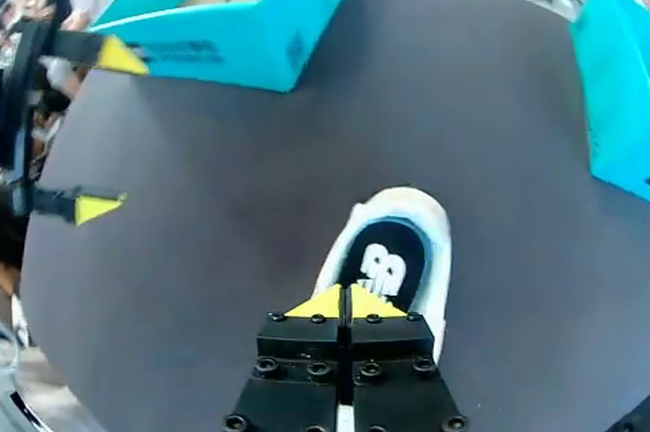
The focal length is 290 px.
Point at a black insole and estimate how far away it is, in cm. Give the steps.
Location: (391, 238)
Edge pixels: (352, 245), (422, 275)
Apparent span = √((422 − 352)² + (275 − 245)²) = 76 px
Physical span ≈ 5.3 cm
Depth = focal length × physical span ÷ apparent span = 290 × 5.3 ÷ 76 = 20.2 cm
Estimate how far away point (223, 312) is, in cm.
26.8
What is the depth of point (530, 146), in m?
0.291
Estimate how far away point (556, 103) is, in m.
0.305
